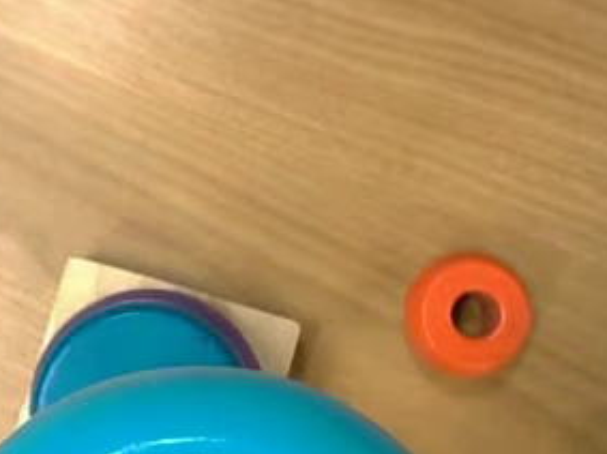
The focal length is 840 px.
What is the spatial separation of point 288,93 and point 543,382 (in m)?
0.142

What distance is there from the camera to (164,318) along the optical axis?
0.243m

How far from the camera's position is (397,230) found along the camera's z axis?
31.4cm

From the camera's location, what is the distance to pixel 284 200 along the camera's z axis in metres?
0.311

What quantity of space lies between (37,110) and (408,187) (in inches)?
5.51

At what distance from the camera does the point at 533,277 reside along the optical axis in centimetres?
31.8

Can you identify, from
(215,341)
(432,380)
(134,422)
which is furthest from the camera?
(432,380)

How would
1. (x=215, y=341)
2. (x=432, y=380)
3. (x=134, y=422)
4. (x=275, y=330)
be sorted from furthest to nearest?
(x=432, y=380), (x=275, y=330), (x=215, y=341), (x=134, y=422)

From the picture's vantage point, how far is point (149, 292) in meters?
0.268

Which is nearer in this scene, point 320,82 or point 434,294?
point 434,294

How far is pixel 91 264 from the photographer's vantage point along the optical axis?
279 mm

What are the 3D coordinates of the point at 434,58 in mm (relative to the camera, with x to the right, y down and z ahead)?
(47, -62, 323)

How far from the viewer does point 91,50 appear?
12.18 inches

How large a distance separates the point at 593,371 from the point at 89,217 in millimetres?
193

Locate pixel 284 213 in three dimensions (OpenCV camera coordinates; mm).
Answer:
(-8, -5, 310)

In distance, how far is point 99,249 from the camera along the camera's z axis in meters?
0.301

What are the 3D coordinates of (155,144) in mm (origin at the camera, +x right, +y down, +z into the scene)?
(-55, -30, 308)

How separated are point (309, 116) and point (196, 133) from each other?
0.042 meters

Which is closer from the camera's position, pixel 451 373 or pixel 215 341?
pixel 215 341

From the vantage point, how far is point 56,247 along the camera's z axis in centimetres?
29.9

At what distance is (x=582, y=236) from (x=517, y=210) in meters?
0.025

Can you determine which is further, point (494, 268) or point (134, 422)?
point (494, 268)

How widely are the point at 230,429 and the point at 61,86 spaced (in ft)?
0.828
